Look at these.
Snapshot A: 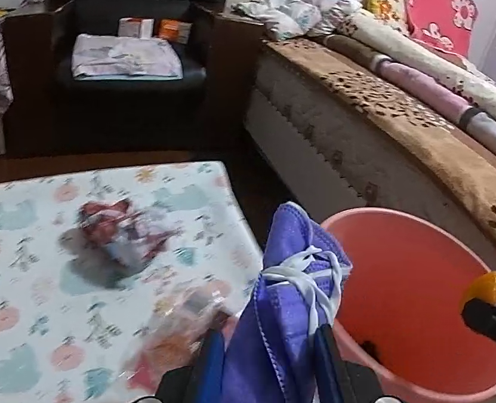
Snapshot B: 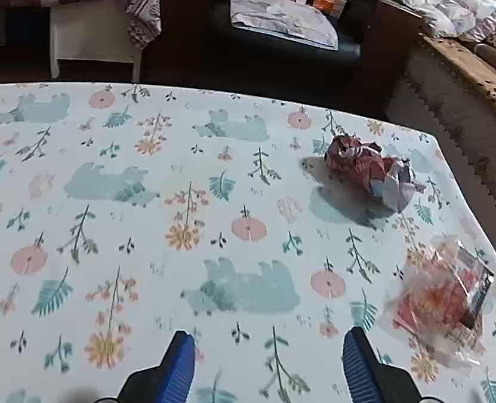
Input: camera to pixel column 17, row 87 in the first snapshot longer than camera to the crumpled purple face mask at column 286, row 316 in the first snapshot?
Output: yes
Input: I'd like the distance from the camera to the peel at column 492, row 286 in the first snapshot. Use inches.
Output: 7.3 inches
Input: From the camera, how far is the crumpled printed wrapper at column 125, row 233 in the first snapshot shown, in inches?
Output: 10.5 inches
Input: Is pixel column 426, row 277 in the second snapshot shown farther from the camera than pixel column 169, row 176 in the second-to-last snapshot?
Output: no
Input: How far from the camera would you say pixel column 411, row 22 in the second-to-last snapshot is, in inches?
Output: 73.1 inches
